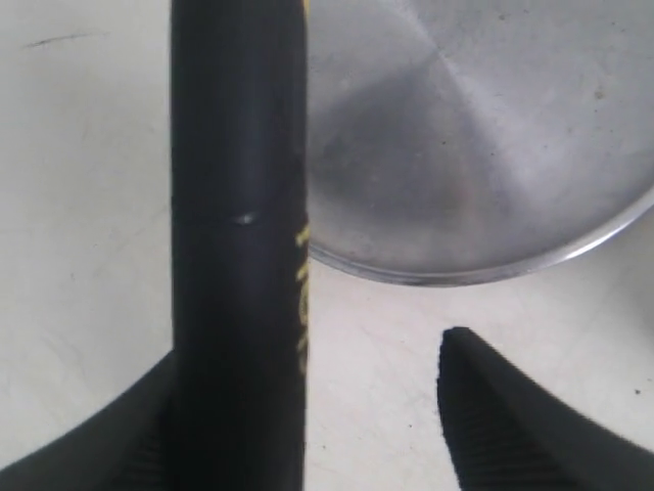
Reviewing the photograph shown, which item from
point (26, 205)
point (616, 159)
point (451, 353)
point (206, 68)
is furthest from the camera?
point (26, 205)

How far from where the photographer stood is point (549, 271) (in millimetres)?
178

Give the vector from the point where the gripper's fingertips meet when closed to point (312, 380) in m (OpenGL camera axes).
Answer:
(-0.007, -0.027, -0.080)

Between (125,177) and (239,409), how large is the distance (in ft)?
0.685

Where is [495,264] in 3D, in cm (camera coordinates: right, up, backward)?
(5.8, -1.3, -17.2)

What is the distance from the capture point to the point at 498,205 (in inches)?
7.28

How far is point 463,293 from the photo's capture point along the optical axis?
186mm

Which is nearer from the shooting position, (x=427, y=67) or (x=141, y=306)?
(x=427, y=67)

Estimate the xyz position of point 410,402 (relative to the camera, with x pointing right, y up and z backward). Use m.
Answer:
(0.031, -0.064, -0.185)

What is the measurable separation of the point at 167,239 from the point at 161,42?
0.356ft

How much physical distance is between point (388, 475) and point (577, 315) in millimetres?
87

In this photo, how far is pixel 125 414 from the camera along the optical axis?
81 millimetres

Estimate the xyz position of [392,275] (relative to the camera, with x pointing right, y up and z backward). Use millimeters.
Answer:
(25, -18, -183)

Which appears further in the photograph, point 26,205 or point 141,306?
point 26,205

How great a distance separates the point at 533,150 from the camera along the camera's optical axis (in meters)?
0.186

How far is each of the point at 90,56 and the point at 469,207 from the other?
228 millimetres

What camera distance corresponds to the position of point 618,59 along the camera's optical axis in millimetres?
182

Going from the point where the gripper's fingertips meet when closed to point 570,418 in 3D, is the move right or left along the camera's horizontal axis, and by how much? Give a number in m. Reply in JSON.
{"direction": "right", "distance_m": 0.036}

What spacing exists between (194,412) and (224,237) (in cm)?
2.7

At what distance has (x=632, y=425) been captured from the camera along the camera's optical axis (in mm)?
160

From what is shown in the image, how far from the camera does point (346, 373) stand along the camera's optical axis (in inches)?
7.69

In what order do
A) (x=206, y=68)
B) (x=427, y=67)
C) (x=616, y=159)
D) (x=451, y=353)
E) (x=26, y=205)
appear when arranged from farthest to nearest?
1. (x=26, y=205)
2. (x=427, y=67)
3. (x=616, y=159)
4. (x=451, y=353)
5. (x=206, y=68)

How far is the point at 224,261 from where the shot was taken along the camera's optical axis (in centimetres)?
7.4

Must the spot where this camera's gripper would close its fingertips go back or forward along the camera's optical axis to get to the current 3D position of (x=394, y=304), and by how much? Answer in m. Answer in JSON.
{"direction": "forward", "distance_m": 0.074}

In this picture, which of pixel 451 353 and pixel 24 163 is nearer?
pixel 451 353

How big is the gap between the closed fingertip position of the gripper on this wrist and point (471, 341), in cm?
3.3

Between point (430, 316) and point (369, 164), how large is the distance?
6.6cm
